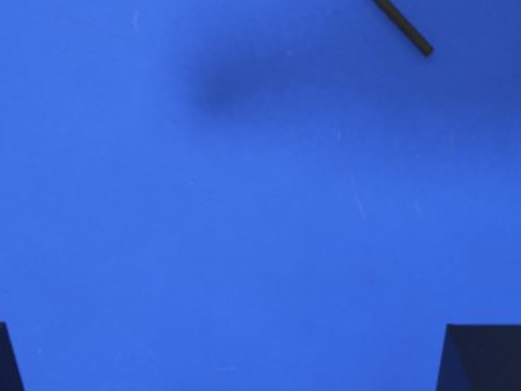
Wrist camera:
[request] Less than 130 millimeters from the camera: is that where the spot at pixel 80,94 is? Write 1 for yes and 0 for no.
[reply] 0
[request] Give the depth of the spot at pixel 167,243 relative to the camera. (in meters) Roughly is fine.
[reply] Depth: 0.20 meters.
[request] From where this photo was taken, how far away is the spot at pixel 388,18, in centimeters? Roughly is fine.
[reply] The depth is 16 centimeters.
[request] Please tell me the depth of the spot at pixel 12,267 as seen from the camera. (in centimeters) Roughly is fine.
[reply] It's about 21 centimeters away.
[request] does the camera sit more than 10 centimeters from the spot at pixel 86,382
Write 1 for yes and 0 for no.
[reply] 1
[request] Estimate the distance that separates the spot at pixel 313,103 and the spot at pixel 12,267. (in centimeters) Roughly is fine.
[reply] It's about 13 centimeters.
